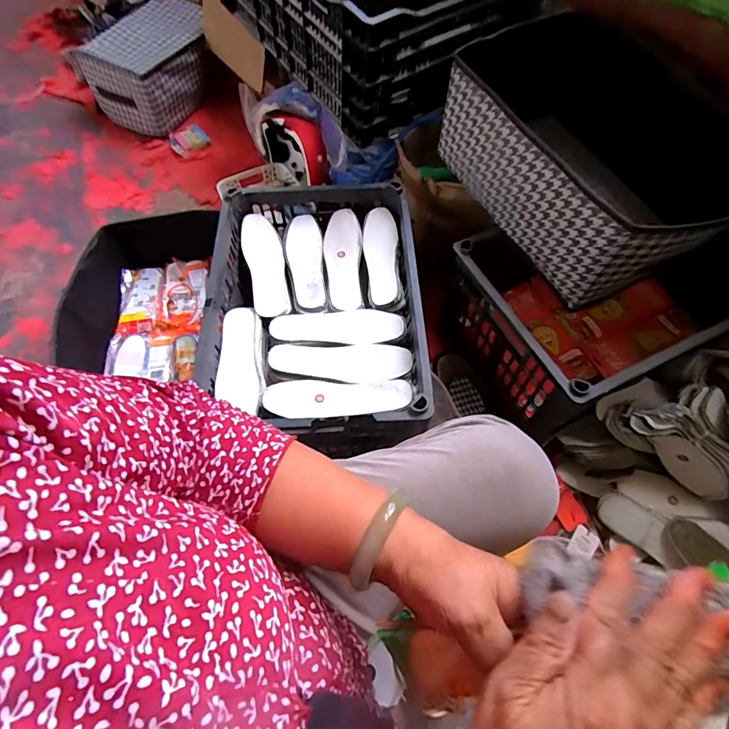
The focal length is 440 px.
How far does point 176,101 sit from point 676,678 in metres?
1.728

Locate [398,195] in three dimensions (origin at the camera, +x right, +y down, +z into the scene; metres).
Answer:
(0.066, -0.327, 0.848)

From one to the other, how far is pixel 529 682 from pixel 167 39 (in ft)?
6.323

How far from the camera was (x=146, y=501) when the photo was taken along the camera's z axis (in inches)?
9.04

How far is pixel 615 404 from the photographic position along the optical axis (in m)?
0.735

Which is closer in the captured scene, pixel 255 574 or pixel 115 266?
pixel 255 574

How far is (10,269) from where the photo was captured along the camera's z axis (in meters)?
1.188

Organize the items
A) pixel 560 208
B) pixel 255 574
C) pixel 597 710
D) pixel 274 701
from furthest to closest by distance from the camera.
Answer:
pixel 560 208, pixel 255 574, pixel 274 701, pixel 597 710

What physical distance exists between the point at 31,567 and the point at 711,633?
0.300m

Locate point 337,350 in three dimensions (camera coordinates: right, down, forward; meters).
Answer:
(-0.045, -0.024, 0.731)

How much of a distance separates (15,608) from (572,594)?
0.796ft

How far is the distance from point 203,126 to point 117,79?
0.946ft

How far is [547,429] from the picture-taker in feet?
2.556

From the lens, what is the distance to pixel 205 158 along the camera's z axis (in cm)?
138.0

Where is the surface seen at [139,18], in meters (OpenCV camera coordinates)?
(-0.760, -1.171, 1.479)

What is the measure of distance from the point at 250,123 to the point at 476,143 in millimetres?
784

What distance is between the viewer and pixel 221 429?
12.84 inches

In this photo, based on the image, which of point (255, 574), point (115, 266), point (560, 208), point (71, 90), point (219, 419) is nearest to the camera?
point (255, 574)

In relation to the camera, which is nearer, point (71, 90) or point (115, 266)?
point (115, 266)

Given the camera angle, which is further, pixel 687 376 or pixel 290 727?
pixel 687 376

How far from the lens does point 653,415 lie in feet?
2.163

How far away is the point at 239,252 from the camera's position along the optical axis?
86.7 centimetres

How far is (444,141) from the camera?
0.786 meters
